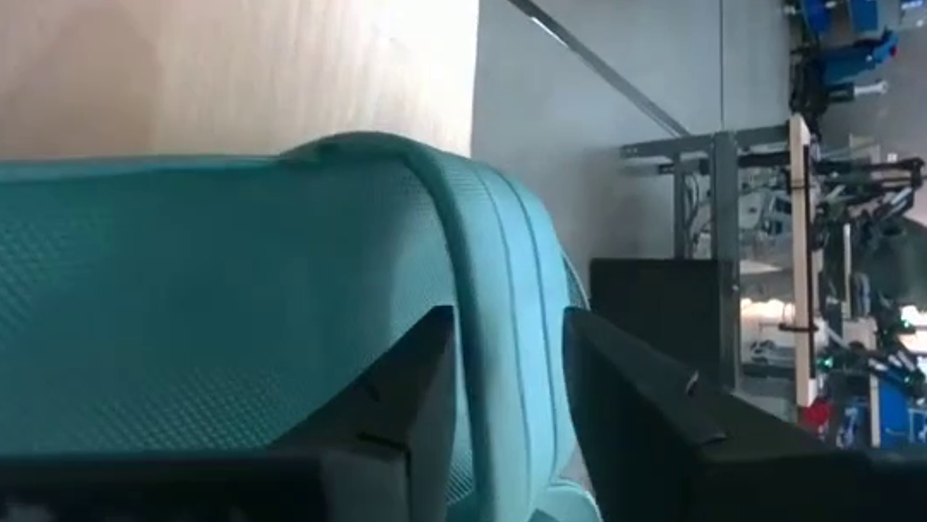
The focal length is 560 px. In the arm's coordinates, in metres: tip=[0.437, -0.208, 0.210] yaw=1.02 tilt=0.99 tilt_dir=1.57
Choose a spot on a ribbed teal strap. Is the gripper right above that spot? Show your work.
Ribbed teal strap: at (512, 315)
Going straight down, the gripper lands at: (492, 326)
Error right in the image ≈ 0.009 m
Error up in the image ≈ 0.002 m
Image right, in the arm's axes = (cos(yaw), sin(yaw)) = (cos(1.02), sin(1.02)) = (0.523, 0.852)
Image up, in the arm's axes = (-sin(yaw), cos(yaw)) = (-0.852, 0.523)
Move = error right × image right + error up × image up = 0.009 × (0.523, 0.852) + 0.002 × (-0.852, 0.523) = (0.003, 0.009) m
Target = tip + move = (0.437, -0.208) + (0.003, 0.009) = (0.440, -0.199) m
Distance to move = √(0.003² + 0.009²) = 0.009 m
Lined up (within 0.02 m)? 0.009 < 0.02, so yes
